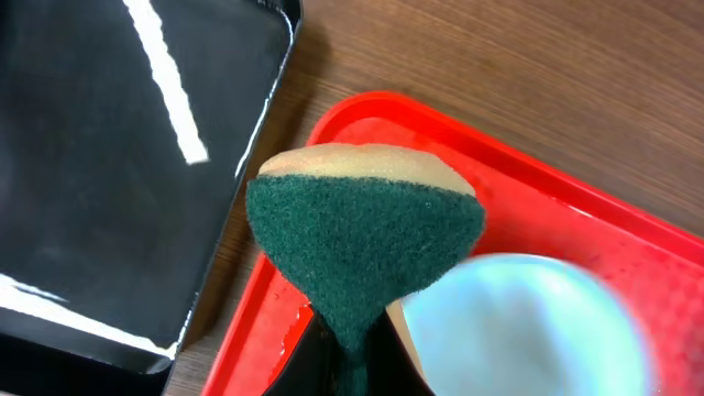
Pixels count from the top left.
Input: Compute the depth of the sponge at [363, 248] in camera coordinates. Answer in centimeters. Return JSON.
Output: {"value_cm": 7.3}
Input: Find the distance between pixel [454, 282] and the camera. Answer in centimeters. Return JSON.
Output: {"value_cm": 23.6}
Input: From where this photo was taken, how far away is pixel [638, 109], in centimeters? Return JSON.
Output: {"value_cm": 26.2}
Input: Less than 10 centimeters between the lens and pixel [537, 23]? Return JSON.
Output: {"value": false}
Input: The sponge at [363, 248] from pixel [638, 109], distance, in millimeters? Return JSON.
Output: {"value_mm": 293}
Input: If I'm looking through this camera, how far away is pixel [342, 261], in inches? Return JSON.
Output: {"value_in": 2.9}
